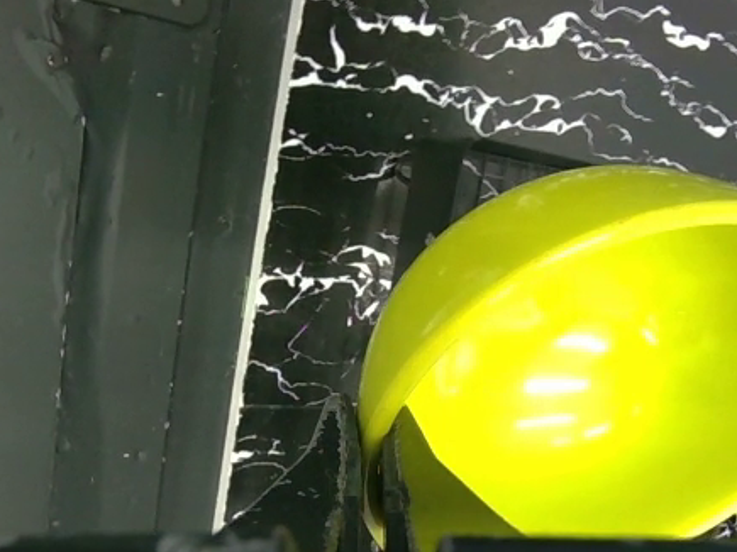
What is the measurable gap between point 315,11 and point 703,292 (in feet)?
0.93

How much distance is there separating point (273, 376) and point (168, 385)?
64mm

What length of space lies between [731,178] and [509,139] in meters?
0.24

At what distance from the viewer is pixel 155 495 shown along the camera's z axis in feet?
1.28

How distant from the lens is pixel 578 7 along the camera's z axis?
1.489 feet

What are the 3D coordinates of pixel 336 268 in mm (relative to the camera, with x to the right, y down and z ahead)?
(-20, -4, 414)

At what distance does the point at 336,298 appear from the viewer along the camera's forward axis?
1.373 feet

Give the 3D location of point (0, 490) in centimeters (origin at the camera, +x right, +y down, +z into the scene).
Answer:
(-19.6, 11.4, 34.7)

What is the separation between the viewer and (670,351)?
0.18 metres

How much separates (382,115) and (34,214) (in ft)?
0.66

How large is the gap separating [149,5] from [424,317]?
0.28 metres

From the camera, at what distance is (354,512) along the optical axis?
0.08m

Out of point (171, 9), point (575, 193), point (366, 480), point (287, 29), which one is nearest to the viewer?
point (366, 480)

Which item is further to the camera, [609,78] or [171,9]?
[609,78]

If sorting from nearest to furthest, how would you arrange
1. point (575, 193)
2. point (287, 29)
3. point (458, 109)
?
point (575, 193) → point (287, 29) → point (458, 109)

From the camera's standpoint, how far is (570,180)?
132mm

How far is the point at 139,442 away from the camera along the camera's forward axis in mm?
378

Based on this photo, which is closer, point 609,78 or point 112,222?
point 112,222

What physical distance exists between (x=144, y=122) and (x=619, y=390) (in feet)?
0.88

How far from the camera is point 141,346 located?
1.203 feet

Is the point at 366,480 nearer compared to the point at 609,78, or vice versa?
the point at 366,480

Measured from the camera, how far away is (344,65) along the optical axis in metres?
0.39

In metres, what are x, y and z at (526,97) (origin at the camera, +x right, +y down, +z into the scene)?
(0.106, -0.119, 0.450)
